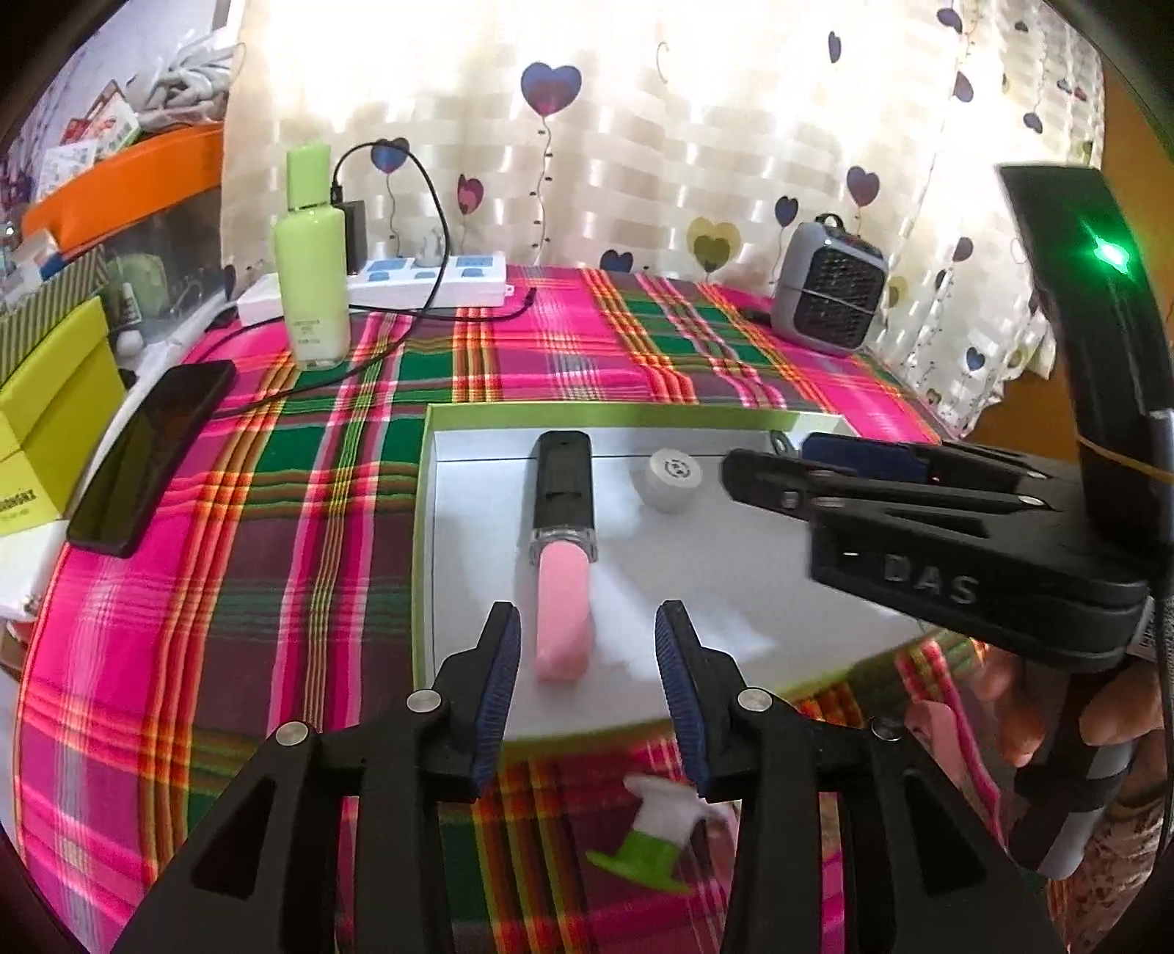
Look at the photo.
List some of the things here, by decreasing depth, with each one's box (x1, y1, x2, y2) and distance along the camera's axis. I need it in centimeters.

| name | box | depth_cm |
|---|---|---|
| gray portable fan heater | [770, 214, 888, 356] | 35.4 |
| white power strip | [236, 252, 507, 326] | 33.3 |
| black power adapter | [332, 199, 368, 275] | 28.1 |
| white round cap | [642, 448, 702, 513] | 20.4 |
| light green bottle | [273, 143, 351, 369] | 19.9 |
| green and white box | [412, 402, 921, 754] | 19.7 |
| green and white toy | [586, 775, 728, 894] | 10.2 |

